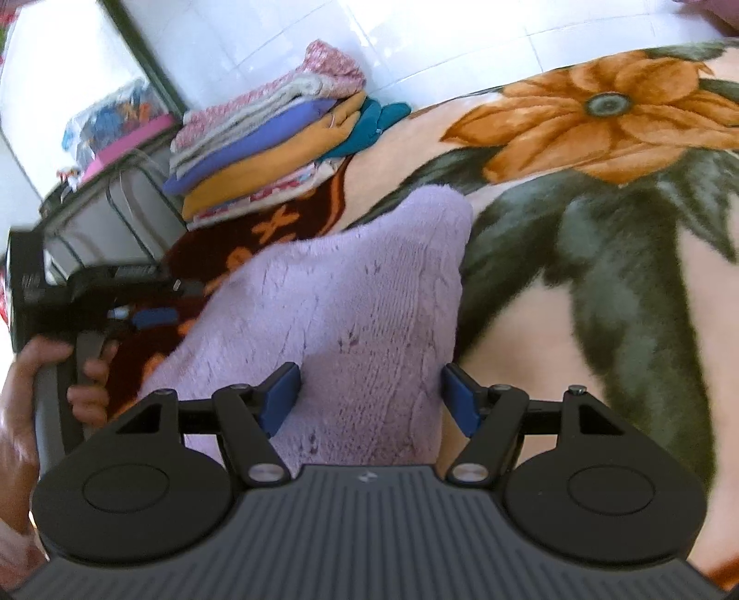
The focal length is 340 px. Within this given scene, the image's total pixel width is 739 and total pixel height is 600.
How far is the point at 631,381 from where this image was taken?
11.7cm

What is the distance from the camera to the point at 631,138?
0.277m

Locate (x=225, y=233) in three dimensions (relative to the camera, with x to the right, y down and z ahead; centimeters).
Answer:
(-27.8, -10.6, 62.2)

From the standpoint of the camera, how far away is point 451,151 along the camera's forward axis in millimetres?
456

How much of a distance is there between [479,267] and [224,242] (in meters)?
0.505

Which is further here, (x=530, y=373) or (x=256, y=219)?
(x=256, y=219)

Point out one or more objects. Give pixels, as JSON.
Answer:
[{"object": "clear plastic box", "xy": [110, 124]}, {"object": "lilac garment", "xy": [350, 314]}]

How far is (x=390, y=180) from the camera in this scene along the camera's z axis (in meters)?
0.480

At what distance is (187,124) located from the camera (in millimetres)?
695

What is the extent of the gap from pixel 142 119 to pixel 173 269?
0.517 m

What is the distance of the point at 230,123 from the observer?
0.585 metres

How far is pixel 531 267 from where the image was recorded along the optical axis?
0.204 m

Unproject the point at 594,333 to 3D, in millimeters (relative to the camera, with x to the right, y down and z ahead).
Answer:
(112, 22, 145)

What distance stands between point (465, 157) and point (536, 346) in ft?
1.118

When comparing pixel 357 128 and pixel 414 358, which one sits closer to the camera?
pixel 414 358

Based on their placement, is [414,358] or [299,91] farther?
[299,91]

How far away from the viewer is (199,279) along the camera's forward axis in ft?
1.694

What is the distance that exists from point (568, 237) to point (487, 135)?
0.301 meters
